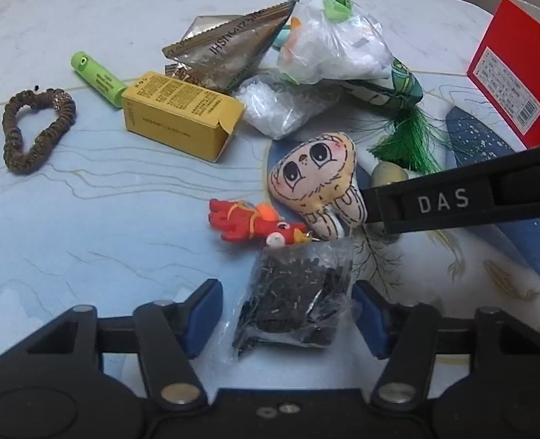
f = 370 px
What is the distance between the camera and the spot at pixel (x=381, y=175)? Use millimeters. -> ~220 millimeters
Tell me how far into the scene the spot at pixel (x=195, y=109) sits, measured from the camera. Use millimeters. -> ~208 millimeters
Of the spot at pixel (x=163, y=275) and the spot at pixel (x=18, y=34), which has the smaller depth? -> the spot at pixel (x=163, y=275)
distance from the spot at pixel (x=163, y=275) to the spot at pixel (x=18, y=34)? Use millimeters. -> ~348 millimeters
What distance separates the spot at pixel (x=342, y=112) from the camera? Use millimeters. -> ~274 millimeters
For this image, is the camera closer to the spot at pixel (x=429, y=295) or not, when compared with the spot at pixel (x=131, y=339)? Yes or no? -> no
